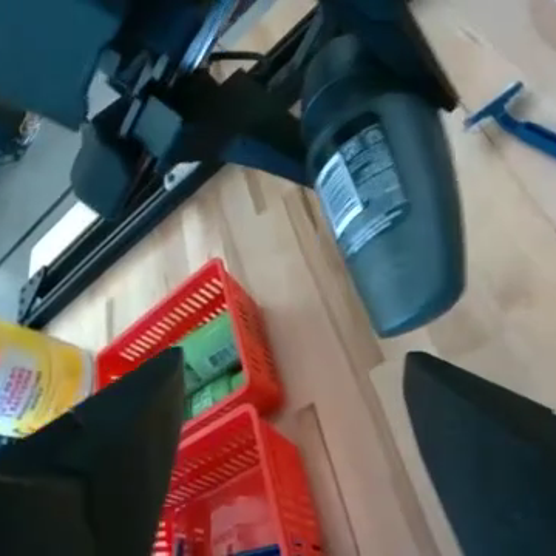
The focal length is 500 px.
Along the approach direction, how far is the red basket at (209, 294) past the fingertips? Moving straight along its axis, the tool tip reaches the level of the red basket at (209, 294) after 27.1cm.
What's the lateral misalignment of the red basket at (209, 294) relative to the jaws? The arm's lateral step to align the jaws with the red basket at (209, 294) is 4.3cm left.
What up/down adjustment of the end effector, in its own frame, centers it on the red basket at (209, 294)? For the arm to point straight at the red basket at (209, 294), its up/down shift in gripper coordinates is 8.8cm down.
